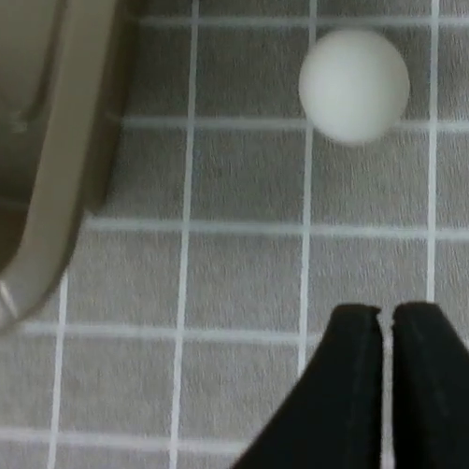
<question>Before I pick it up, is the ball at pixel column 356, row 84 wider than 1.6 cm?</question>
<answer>yes</answer>
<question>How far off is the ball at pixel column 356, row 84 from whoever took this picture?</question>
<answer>Estimated at 29.5 cm.</answer>
